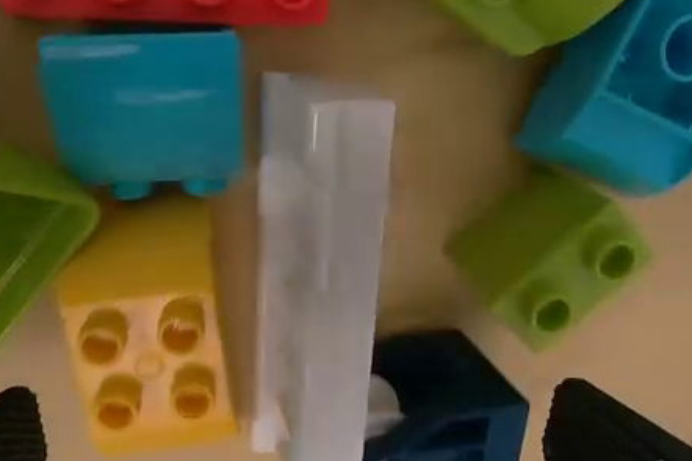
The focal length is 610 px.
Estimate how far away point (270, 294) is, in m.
0.14
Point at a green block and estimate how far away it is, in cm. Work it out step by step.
Position in the image: (556, 245)
Opposite edges: (487, 301), (612, 202)
Apparent size = sqrt((612 - 487)^2 + (301 - 202)^2) = 159 px
Physical size ≈ 3.2 cm
Distance = focal length * physical size / apparent size = 610 * 3.2 / 159 = 12.3 cm
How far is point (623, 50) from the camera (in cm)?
12.2
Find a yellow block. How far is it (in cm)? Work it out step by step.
Position in the image: (135, 295)
Opposite edges: (66, 334), (216, 315)
Apparent size = sqrt((216 - 66)^2 + (334 - 315)^2) = 151 px
Physical size ≈ 3.0 cm
Distance = focal length * physical size / apparent size = 610 * 3.0 / 151 = 12.1 cm
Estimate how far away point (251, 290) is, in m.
0.15
